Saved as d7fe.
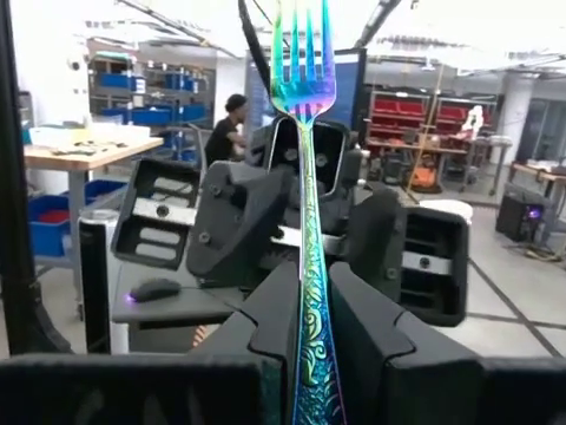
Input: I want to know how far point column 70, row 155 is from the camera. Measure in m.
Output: 2.06
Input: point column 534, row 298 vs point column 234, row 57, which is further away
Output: point column 234, row 57
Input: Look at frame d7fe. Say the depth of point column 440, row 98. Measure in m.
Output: 5.38
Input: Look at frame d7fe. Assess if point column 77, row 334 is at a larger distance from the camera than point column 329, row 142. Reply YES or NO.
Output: YES
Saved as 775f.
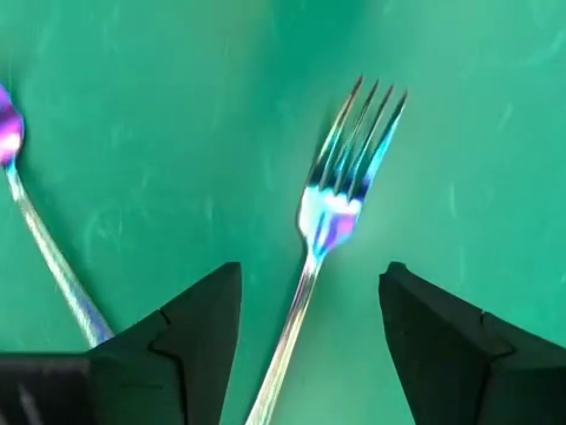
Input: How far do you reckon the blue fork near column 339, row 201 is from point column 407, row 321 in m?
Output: 0.08
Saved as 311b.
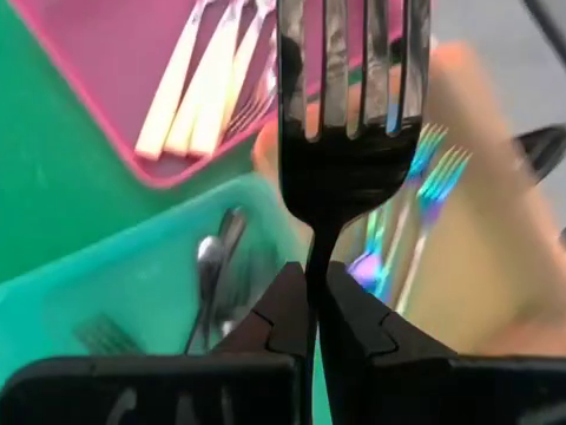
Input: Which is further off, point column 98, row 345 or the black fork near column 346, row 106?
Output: point column 98, row 345
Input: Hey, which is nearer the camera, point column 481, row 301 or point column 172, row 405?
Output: point column 172, row 405
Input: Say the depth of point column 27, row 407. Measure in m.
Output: 0.04
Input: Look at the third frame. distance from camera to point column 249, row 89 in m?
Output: 0.31
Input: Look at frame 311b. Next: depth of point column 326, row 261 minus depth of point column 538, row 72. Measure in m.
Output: -1.41
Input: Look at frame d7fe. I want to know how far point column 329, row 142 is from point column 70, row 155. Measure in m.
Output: 2.19
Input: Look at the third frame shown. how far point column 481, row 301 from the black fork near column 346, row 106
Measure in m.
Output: 0.34
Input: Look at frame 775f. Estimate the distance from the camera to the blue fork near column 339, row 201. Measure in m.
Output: 0.16
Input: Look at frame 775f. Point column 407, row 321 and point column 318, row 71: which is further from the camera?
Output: point column 318, row 71
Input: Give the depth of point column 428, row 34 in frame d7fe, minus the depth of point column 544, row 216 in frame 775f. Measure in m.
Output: 4.93
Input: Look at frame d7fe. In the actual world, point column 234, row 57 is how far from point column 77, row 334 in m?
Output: 4.43
